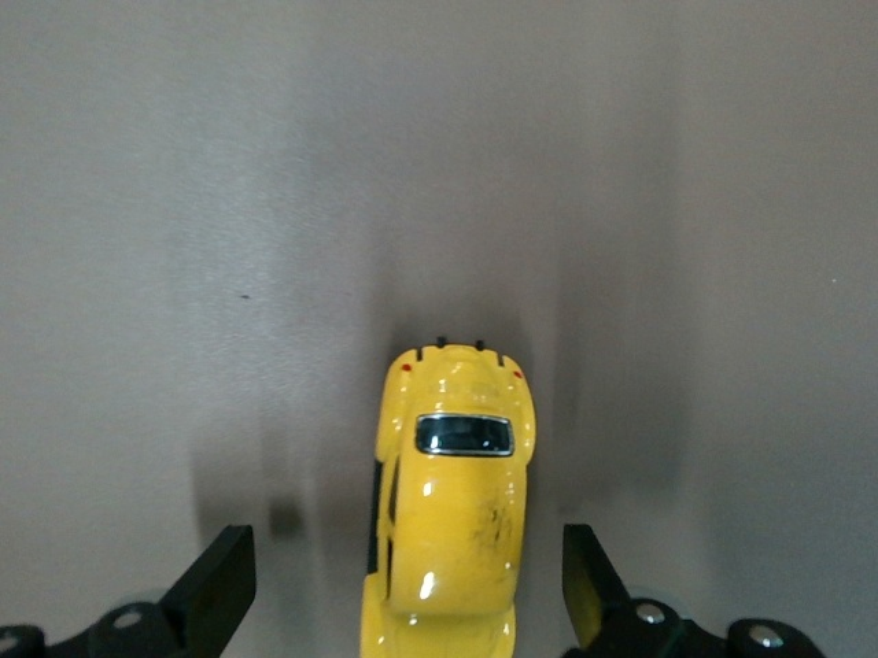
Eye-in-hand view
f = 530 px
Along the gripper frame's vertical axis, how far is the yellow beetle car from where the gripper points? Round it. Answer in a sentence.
In the gripper frame, the vertical correction needed to align with the yellow beetle car is 4 cm up.
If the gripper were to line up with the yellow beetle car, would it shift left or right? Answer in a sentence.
From the hand's current position, the yellow beetle car is to the right.
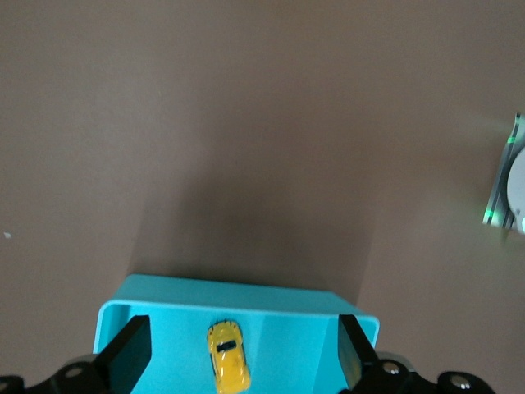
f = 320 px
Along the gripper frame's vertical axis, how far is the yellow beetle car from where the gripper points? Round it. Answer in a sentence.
In the gripper frame, the vertical correction needed to align with the yellow beetle car is 13 cm down.
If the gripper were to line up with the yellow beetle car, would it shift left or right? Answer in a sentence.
From the hand's current position, the yellow beetle car is to the left.
